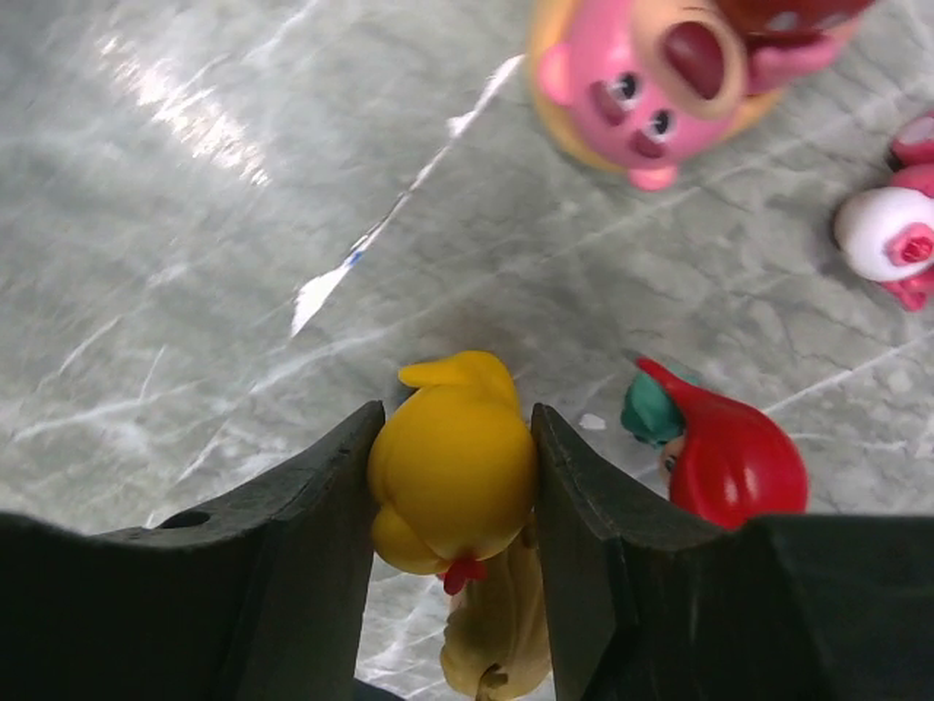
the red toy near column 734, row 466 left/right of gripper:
right
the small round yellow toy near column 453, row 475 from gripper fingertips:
0.03 m
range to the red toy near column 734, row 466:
0.13 m
